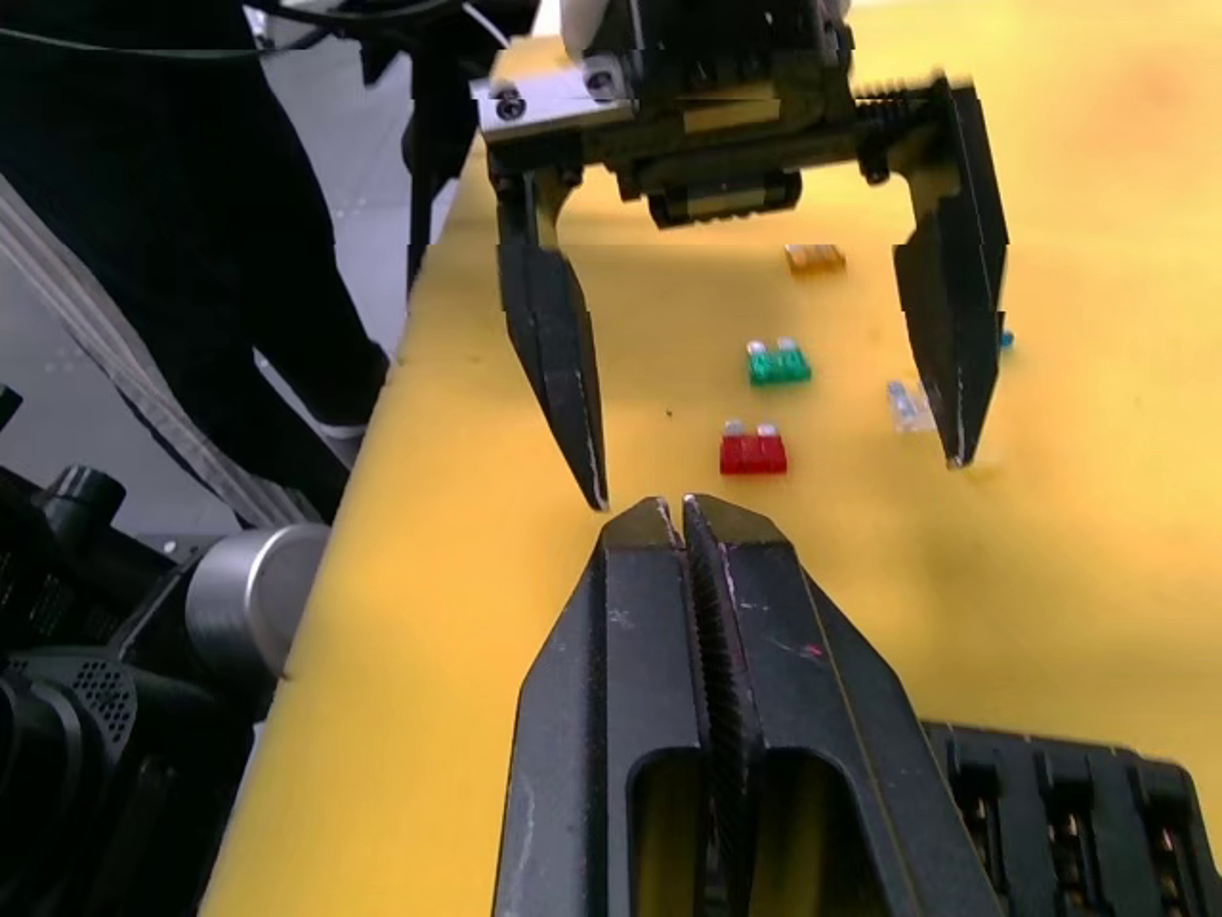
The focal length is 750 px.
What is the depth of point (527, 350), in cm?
15.2
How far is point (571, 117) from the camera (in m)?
0.14
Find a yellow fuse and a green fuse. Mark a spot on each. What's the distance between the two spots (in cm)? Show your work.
Yellow fuse: at (816, 258), depth ≈ 25.5 cm
Green fuse: at (778, 362), depth ≈ 22.5 cm
Gap across the image ≈ 4.4 cm
Depth gap = 25.5 - 22.5 = 3.0 cm
Straight-line distance = √(gap across the image² + depth gap²) = √(4.4² + 3.0²) = 5.3 cm
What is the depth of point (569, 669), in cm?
6.6
